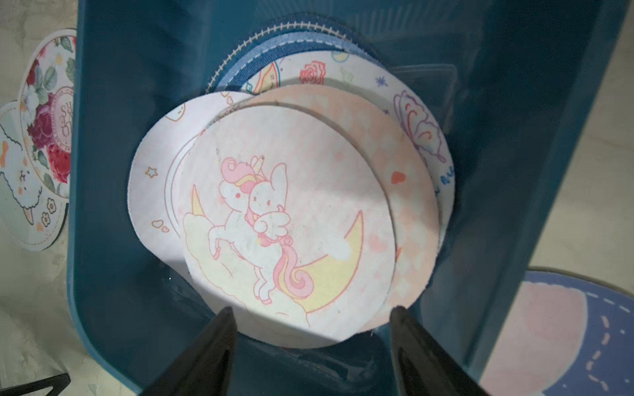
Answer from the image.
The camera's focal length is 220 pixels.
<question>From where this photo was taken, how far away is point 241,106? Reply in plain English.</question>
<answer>Roughly 17.0cm from the viewpoint.</answer>
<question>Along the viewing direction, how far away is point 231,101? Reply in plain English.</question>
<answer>Roughly 17.7cm from the viewpoint.</answer>
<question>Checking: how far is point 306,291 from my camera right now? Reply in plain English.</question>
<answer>That's 16.7cm.</answer>
